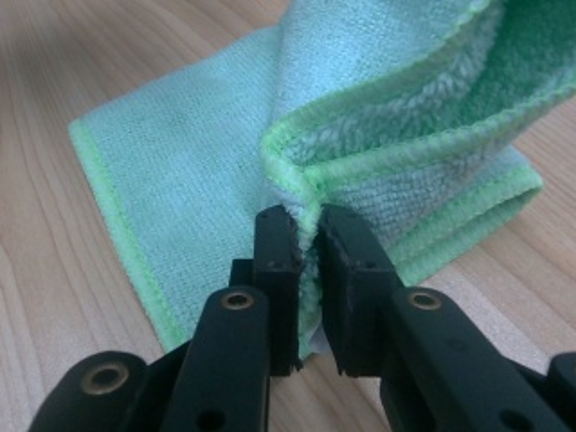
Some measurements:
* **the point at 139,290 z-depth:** 12 cm.
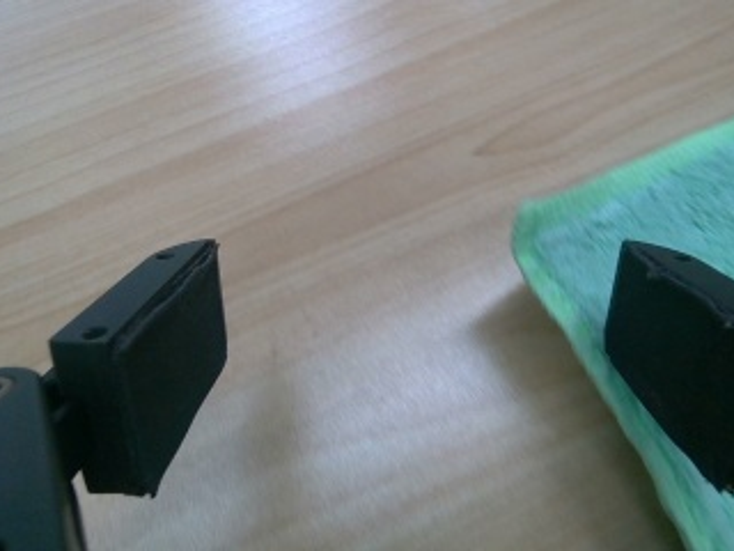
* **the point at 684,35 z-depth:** 17 cm.
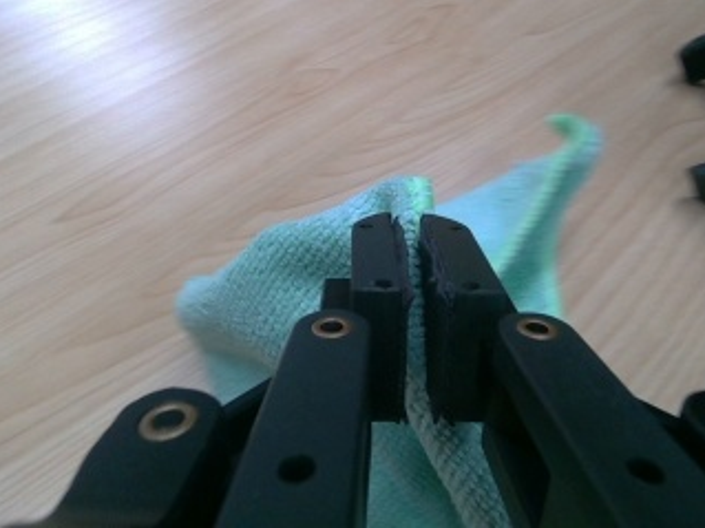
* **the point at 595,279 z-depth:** 21 cm.
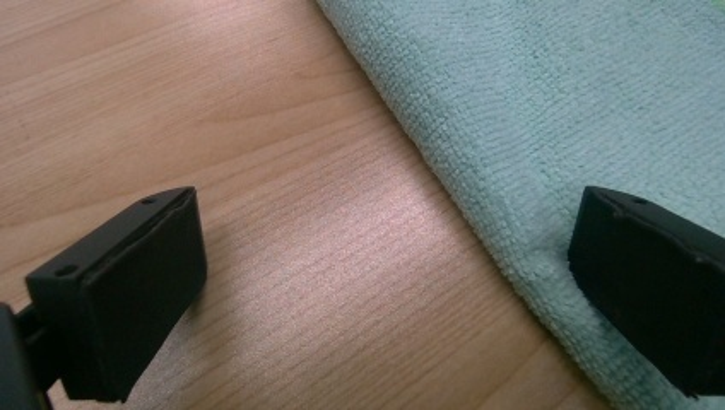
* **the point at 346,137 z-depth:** 11 cm.
